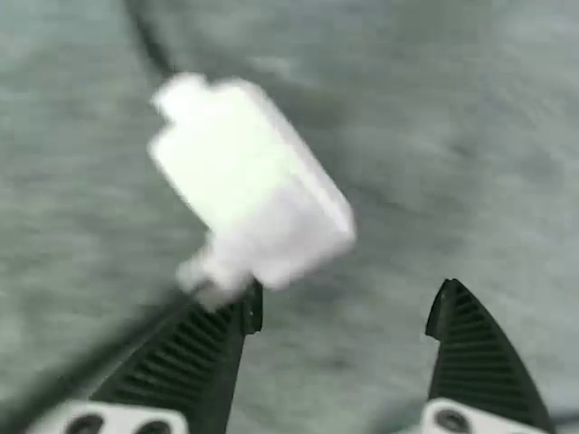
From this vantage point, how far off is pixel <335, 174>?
0.134 m
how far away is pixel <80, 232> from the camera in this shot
0.124 m
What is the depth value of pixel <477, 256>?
0.148 m
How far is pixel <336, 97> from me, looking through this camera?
0.129 m
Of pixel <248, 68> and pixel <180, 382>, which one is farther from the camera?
pixel <248, 68>
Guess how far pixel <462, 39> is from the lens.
0.132 m
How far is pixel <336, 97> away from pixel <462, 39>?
0.045 m
